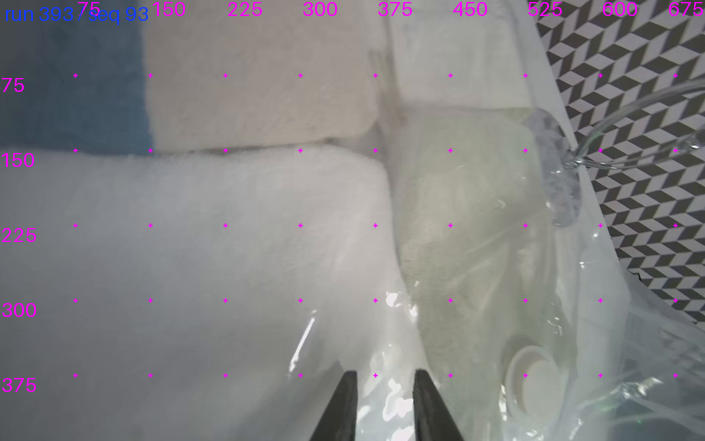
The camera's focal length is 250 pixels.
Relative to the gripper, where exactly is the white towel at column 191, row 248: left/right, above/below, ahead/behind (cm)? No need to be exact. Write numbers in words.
Left by seven centimetres, up by four centimetres, forward by two centimetres
